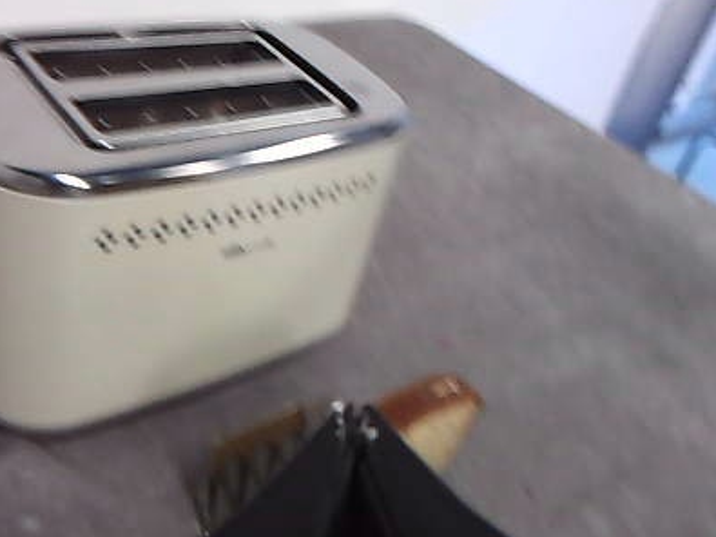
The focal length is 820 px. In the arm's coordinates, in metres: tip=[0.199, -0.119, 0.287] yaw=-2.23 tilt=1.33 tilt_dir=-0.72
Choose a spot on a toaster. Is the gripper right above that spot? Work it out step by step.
Toaster: pixel (153, 202)
Going straight down, the gripper lands: below the picture
Gap right in the picture: about -0.070 m
Gap up in the picture: about 0.227 m
Picture right, in the arm's axes = (cos(yaw), sin(yaw)) = (cos(-2.23), sin(-2.23)) = (-0.612, -0.790)
Picture up, in the arm's axes = (-sin(yaw), cos(yaw)) = (0.790, -0.612)
Move = gap right * picture right + gap up * picture up = -0.070 * (-0.612, -0.790) + 0.227 * (0.790, -0.612) = (0.222, -0.084) m
New position = tip + move = (0.199, -0.119) + (0.222, -0.084) = (0.421, -0.203) m
Length of the move = sqrt(0.222^2 + (-0.084)^2) = 0.237 m
Lined up (within 0.02 m)? 0.237 >= 0.02, so no
